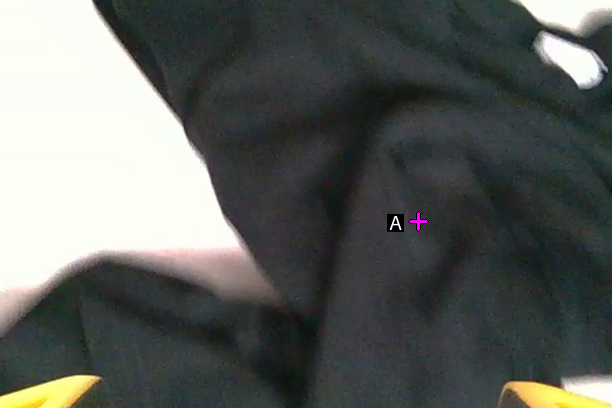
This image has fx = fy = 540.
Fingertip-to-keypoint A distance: 16.5 cm.
